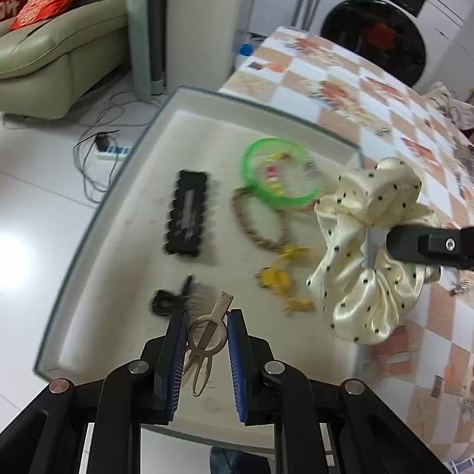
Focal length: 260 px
If you stood in front of the camera looking at it, would the tray at (x=103, y=232) be on your left? no
Would the camera flash's light be weaker by the time it reached the beige hair clip at (x=207, y=336) than at the black comb clip at (x=188, y=213)? no
Suppose one were moved onto the camera's line of sight to the other, both keeping their distances. Which of the beige hair clip at (x=207, y=336) or the black comb clip at (x=188, y=213) would do the blocking? the beige hair clip
